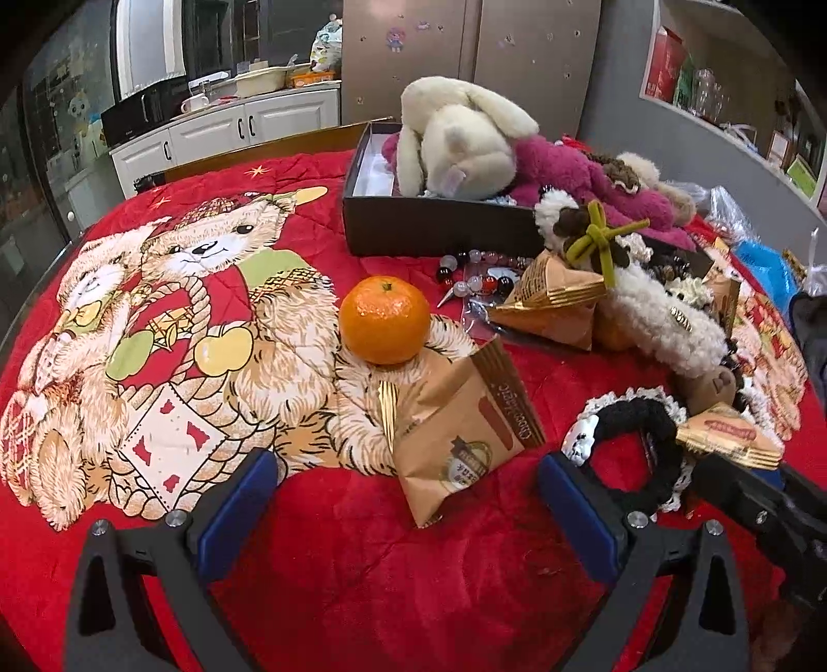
Operator: gripper aperture needed for the brown snack packet at (463, 421)?
a) 4.6 centimetres
b) 2.7 centimetres
Robot: a)
Operator: Please determine how far apart the box at (383, 225) and the brown snack packet at (463, 421) are.
a) 12.6 centimetres
b) 27.2 centimetres
c) 18.5 centimetres
d) 8.6 centimetres
Robot: a)
